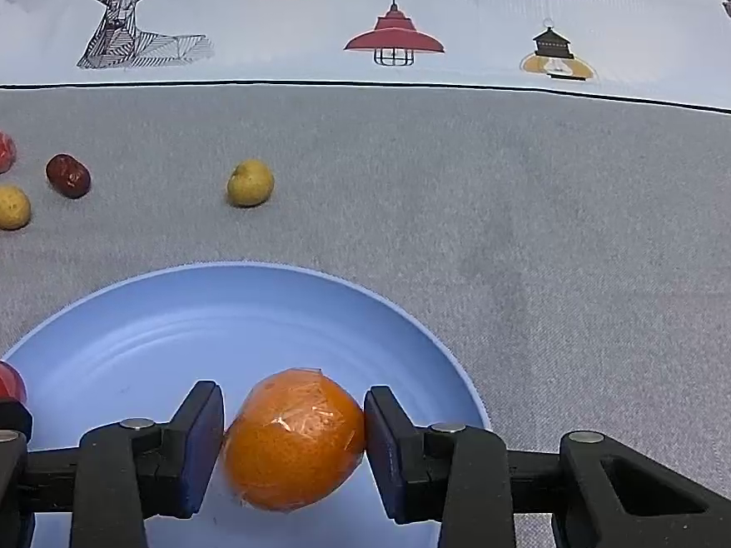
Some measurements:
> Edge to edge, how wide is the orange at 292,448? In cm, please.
Approximately 3.0 cm
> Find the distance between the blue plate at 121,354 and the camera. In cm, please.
Approximately 26.3 cm
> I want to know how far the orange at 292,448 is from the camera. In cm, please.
Approximately 13.6 cm
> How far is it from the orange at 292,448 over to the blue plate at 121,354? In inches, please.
Approximately 5.8 in
